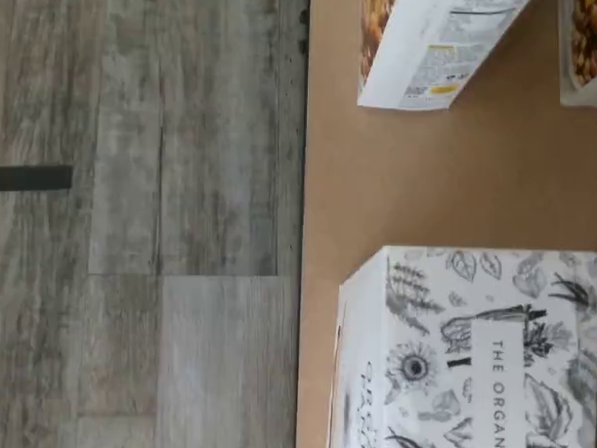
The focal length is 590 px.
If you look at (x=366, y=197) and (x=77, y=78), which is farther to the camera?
(x=77, y=78)

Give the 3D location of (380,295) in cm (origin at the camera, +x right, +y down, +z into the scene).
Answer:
(2.5, 2.2, 17.6)

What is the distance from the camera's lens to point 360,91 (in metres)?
0.36

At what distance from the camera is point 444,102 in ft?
1.18

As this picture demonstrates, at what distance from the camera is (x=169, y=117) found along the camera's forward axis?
17.57 inches

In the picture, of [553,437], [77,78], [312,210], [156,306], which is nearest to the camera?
[553,437]

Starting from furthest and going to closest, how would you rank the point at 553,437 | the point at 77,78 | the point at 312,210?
1. the point at 77,78
2. the point at 312,210
3. the point at 553,437

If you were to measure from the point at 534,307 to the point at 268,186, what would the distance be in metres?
0.29

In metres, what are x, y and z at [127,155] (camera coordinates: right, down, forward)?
(-0.127, -0.051, 0.440)

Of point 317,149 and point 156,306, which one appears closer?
point 317,149

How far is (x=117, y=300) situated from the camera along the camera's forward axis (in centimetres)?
42.1

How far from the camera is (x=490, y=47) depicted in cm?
28.7

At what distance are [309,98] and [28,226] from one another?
224mm

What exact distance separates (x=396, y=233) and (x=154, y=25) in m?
0.25

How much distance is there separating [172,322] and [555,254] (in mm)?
303

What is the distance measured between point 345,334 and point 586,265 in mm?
123

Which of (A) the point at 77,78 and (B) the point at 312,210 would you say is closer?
(B) the point at 312,210

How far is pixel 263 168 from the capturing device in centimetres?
44.2

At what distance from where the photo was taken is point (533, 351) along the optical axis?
6.50 inches

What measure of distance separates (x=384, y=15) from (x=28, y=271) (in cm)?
30.5

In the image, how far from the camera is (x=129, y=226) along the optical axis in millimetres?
431

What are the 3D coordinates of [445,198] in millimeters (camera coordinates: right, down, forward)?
(91, -16, 364)

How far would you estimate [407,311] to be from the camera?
17.0cm
